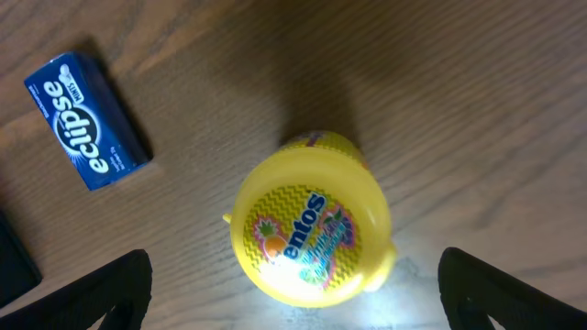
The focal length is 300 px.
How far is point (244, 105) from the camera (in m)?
0.182
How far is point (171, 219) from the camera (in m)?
0.205
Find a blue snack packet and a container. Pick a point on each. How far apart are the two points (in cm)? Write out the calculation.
Blue snack packet: at (71, 94), depth ≈ 17.4 cm
Container: at (310, 218), depth ≈ 9.2 cm
Gap across the image ≈ 14.7 cm
Depth gap = 17.4 − 9.2 = 8.2 cm
Distance = √(gap across the image² + depth gap²) = √(14.7² + 8.2²) = 16.8 cm
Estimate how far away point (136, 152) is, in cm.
18.7
